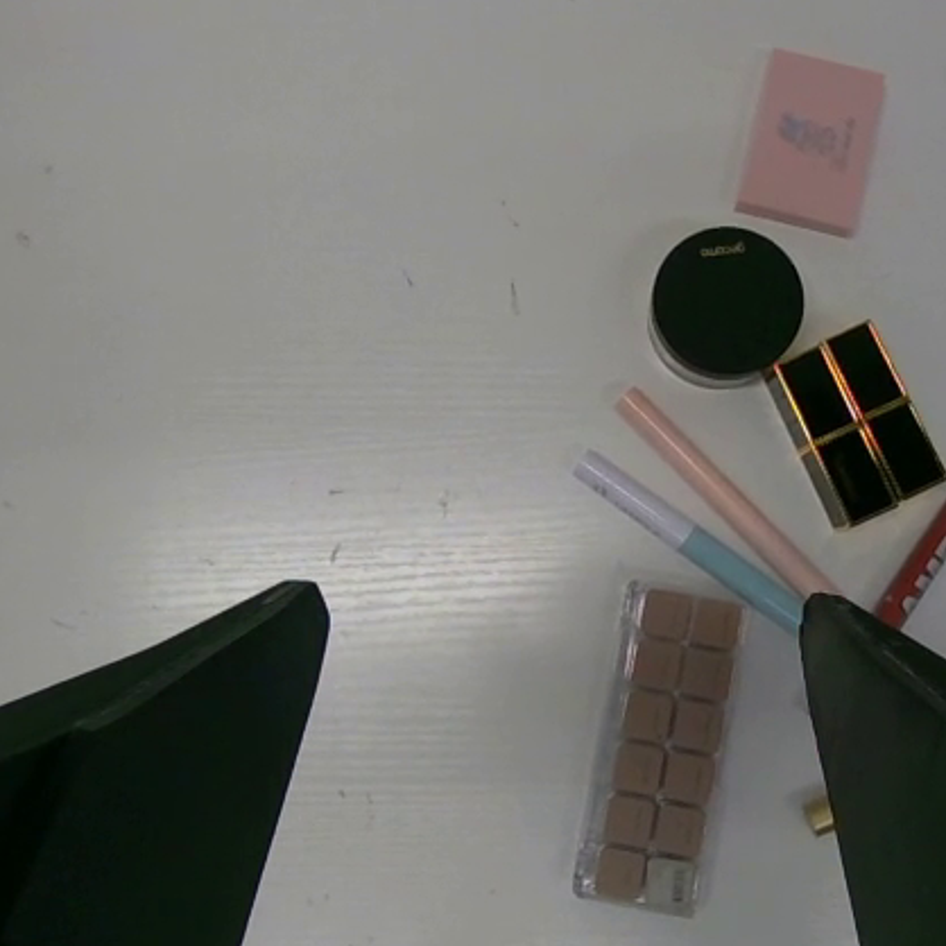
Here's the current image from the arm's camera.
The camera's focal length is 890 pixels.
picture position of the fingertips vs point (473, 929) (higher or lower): higher
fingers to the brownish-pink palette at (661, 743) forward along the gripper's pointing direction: 7.3 cm
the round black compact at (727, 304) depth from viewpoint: 36.0 cm
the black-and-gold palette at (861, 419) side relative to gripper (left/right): right
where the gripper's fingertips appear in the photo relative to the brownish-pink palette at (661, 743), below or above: above
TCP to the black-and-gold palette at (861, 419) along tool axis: 17.7 cm
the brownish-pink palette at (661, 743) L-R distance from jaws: right: 3.3 cm
